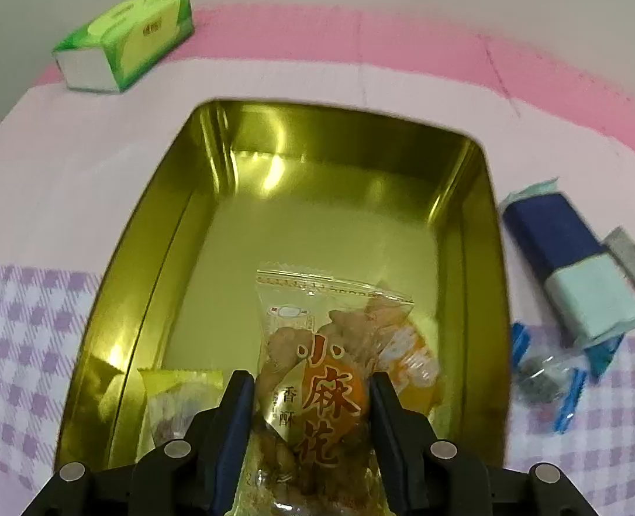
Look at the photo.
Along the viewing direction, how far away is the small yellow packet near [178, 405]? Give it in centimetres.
14.3
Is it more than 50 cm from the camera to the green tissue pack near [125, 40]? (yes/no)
no
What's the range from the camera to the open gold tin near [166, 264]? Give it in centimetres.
19.3
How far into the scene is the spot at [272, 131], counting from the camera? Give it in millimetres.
221
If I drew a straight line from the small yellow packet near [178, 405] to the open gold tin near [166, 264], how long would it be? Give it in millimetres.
84
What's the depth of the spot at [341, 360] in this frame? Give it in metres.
0.107
